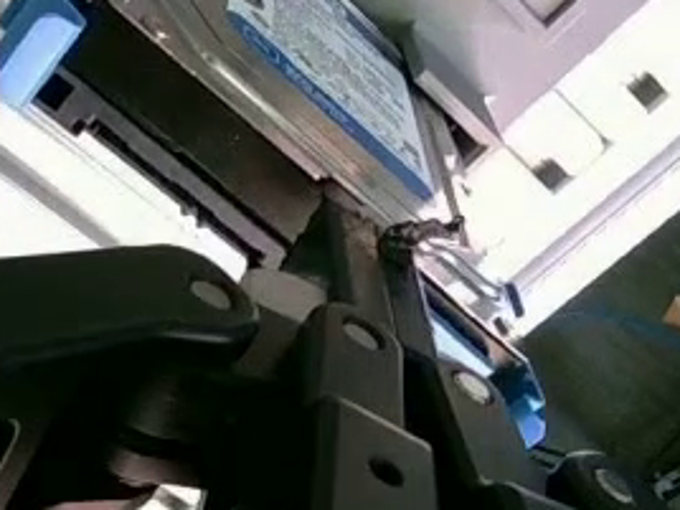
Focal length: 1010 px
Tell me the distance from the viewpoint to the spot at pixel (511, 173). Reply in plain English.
The depth is 13.4 inches.
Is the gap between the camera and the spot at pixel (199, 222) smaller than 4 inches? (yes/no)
No
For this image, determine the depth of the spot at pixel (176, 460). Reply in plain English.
About 4.2 inches from the camera.
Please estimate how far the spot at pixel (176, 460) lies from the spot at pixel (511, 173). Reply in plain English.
About 9.9 inches.
